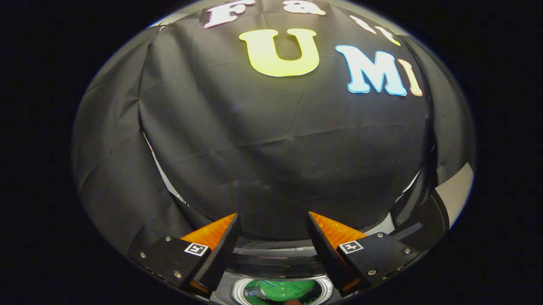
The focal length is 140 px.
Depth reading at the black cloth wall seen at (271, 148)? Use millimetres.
540

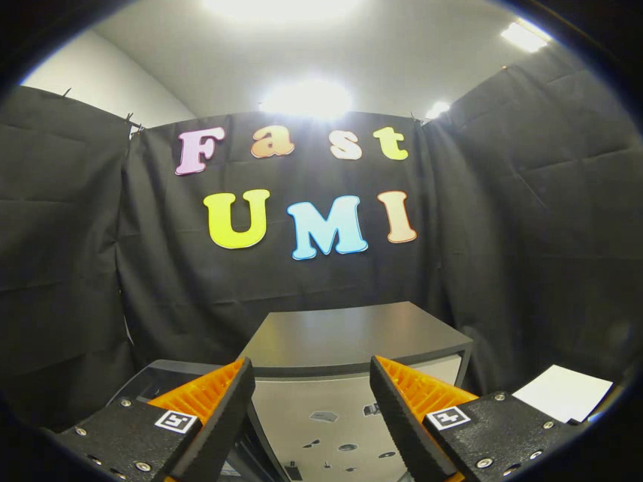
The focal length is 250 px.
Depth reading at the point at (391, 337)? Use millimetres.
360

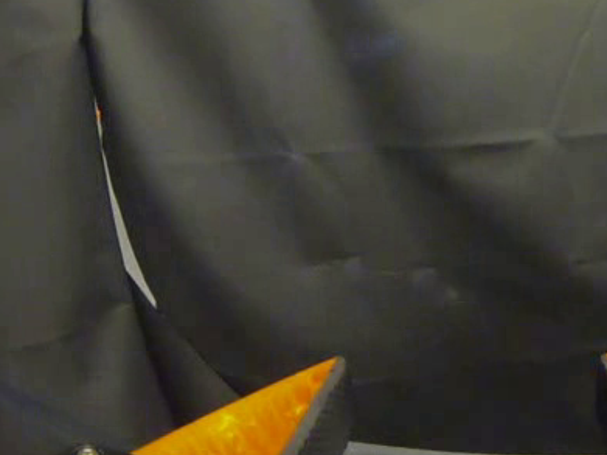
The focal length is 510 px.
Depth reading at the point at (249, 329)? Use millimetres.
713

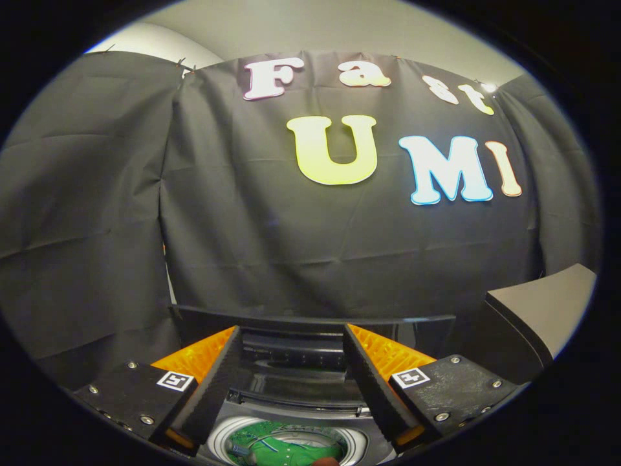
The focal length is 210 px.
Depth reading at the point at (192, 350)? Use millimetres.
94

